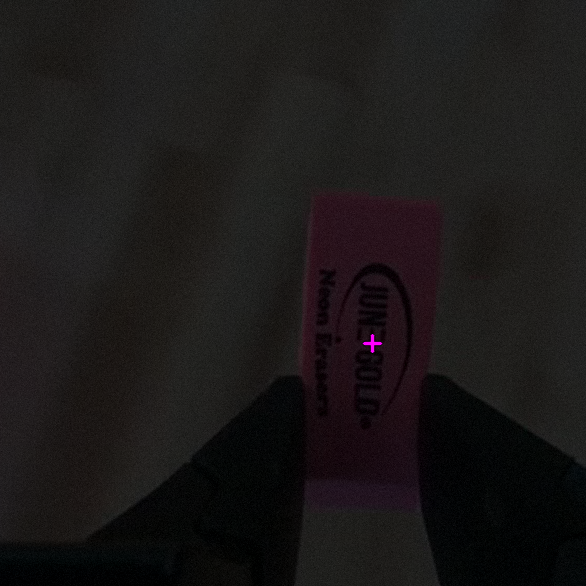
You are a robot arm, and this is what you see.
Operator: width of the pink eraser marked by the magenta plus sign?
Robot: 20 millimetres
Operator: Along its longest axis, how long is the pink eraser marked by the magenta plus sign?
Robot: 47 millimetres
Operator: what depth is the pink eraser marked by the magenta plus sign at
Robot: 103 millimetres
